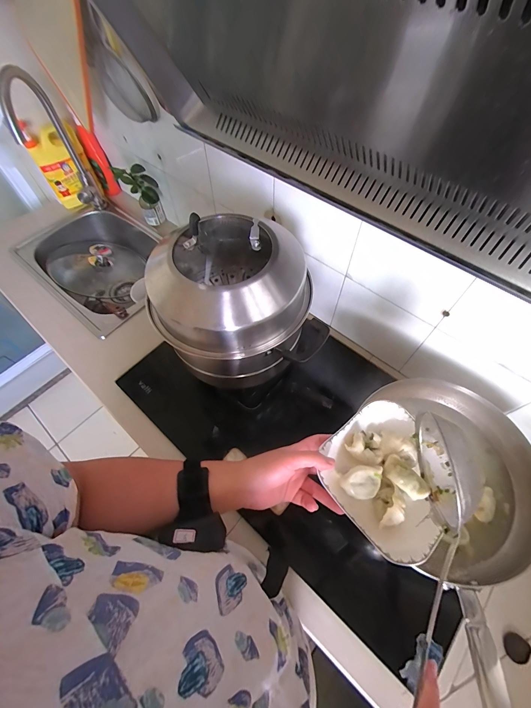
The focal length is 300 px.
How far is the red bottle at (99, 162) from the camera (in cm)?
96.1
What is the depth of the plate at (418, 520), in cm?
38.9
